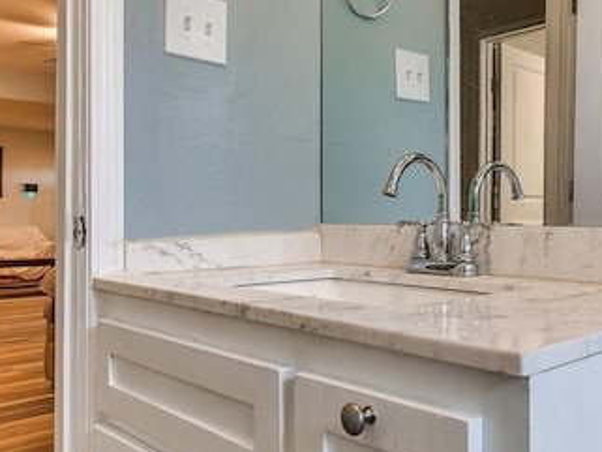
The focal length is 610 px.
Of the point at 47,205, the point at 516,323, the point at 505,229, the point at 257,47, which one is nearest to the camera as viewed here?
the point at 516,323

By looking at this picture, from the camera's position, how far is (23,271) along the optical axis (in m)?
7.60

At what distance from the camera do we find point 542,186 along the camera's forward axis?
1073mm

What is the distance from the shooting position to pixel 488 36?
1219 mm

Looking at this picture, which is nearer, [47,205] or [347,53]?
[347,53]

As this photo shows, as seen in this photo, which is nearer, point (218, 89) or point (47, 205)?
point (218, 89)

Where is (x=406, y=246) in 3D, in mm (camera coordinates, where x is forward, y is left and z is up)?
(1293, -228, -43)

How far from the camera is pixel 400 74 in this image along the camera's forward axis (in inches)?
55.4

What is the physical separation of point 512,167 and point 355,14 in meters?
0.58

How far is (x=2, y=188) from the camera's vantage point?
870cm

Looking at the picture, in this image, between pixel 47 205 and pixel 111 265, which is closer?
pixel 111 265

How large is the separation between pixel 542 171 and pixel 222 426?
698 mm

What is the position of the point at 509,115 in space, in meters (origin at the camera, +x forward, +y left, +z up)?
(1.17, -0.41, 0.22)

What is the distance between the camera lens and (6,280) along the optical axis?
745 cm

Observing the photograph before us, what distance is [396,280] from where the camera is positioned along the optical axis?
1.19 meters

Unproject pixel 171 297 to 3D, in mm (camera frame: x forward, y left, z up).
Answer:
(918, 182, -102)

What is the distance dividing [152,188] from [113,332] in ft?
0.94

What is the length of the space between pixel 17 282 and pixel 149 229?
22.7 feet

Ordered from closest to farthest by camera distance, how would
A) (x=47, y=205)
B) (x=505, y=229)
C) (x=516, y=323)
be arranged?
(x=516, y=323) → (x=505, y=229) → (x=47, y=205)

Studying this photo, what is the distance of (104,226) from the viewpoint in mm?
1148

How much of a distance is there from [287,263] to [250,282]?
27 cm

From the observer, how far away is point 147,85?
120 cm

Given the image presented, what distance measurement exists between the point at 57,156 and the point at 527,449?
1039mm
